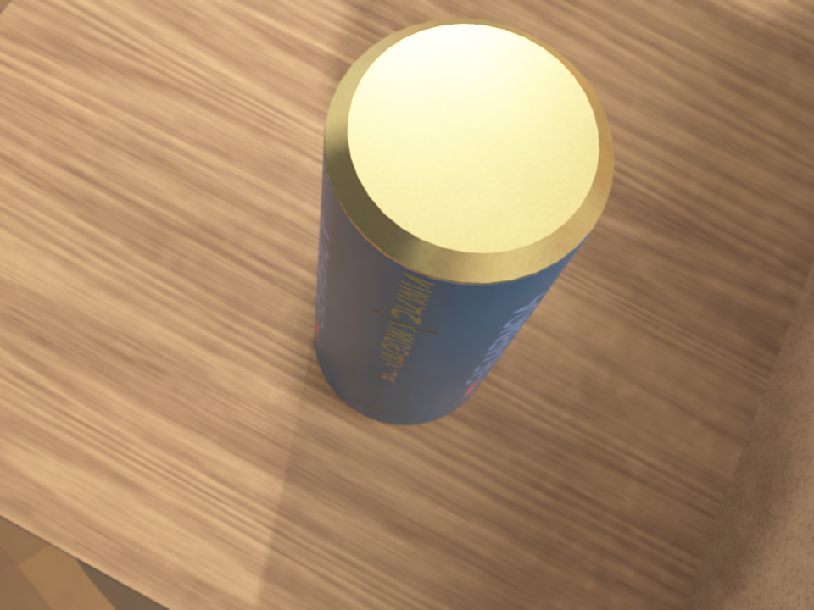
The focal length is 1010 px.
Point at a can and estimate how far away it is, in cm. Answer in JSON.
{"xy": [448, 209], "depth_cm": 17.4}
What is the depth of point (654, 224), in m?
0.327
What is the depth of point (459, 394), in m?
0.269
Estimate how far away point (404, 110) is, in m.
0.179
